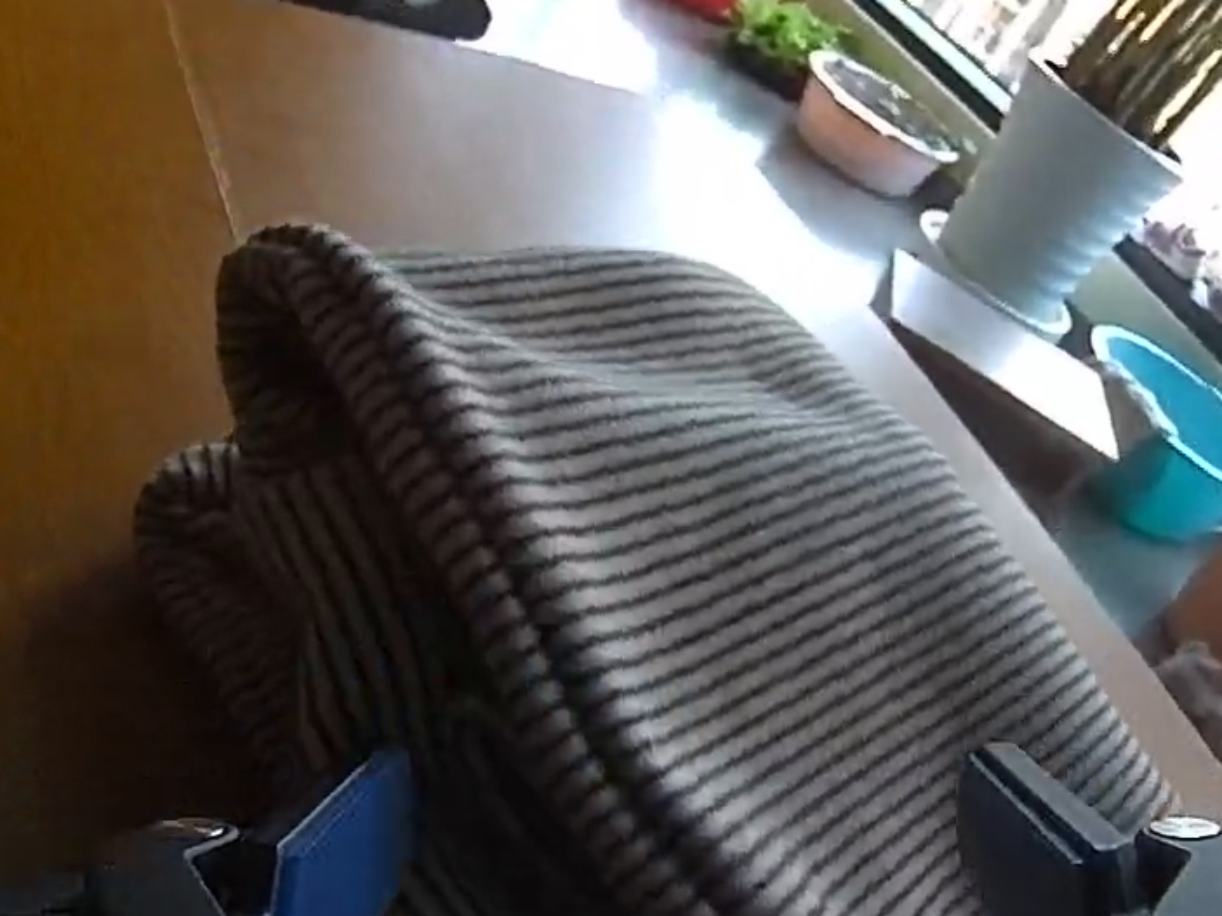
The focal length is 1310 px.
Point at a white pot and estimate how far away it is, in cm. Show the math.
Pixel: (1069, 179)
Edge pixels: (984, 156), (1107, 249)
Apparent span = √((1107 − 984)² + (249 − 156)²) = 154 px
True span ≈ 25.2 cm
Distance from the camera = focal length × true span / apparent span = 1310 × 25.2 / 154 = 214.4 cm
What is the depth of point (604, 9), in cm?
248.7
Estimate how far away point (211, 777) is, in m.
0.211
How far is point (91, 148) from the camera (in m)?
0.327
